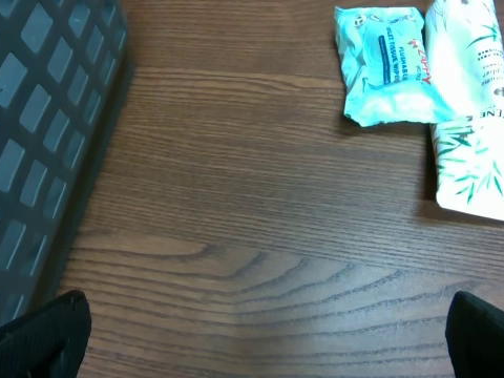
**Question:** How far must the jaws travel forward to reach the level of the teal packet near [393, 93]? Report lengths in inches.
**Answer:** 7.4 in

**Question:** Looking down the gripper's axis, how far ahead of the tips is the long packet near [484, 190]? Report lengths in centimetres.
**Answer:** 13.2 cm

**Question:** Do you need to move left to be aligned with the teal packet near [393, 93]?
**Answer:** Nope

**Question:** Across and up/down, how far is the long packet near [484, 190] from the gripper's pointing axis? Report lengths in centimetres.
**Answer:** Right 14.8 cm, then down 2.7 cm

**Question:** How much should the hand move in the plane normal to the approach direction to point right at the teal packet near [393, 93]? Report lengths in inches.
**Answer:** Right 3.8 in, then up 1.0 in

